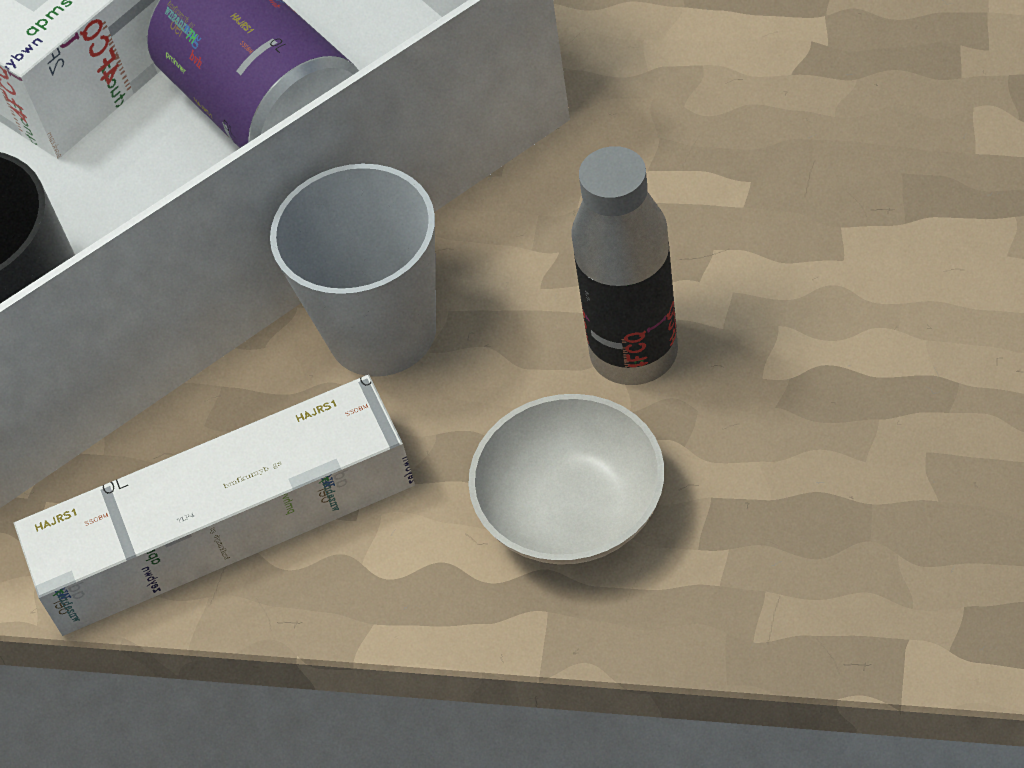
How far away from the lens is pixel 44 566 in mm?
943

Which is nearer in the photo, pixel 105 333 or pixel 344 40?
pixel 105 333

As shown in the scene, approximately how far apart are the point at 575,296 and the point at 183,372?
20.3cm

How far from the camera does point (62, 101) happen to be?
1118mm

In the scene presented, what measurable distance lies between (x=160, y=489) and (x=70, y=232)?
21.0cm

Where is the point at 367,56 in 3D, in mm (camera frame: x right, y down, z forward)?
(-82, -185, 1156)

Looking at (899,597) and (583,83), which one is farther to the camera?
(583,83)

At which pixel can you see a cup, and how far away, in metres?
[357,249], 1.036 metres

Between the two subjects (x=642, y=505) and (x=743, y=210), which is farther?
(x=743, y=210)

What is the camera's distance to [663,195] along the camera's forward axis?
1076 millimetres

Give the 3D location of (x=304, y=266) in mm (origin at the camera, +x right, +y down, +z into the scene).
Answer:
(-103, -58, 1013)

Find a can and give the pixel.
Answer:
(243, 60)

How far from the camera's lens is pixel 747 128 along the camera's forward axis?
3.596 feet

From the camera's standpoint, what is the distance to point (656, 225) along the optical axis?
36.69 inches

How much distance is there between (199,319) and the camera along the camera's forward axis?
40.14 inches

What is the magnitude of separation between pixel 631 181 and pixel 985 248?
0.22 meters

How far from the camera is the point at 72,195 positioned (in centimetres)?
112.2

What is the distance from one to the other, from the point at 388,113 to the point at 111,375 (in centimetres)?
18.8

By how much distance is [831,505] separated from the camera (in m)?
0.96
